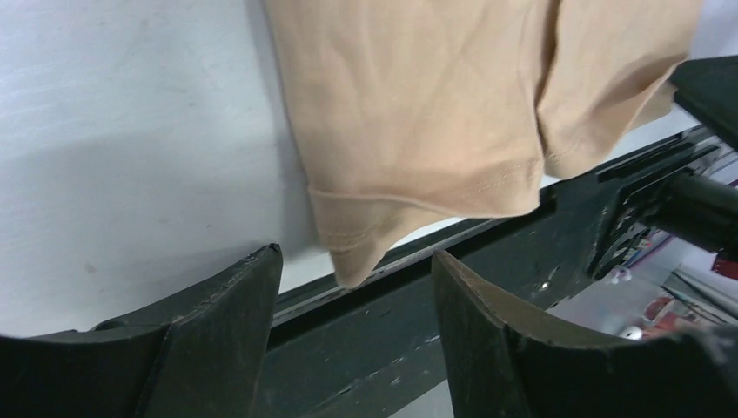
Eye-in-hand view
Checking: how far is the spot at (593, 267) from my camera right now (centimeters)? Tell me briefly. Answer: From the viewpoint of this photo, the spot at (593, 267) is 36.8 centimeters away.
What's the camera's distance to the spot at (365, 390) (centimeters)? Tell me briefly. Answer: From the lens, the spot at (365, 390) is about 24.7 centimeters away.
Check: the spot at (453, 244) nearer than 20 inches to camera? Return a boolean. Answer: True
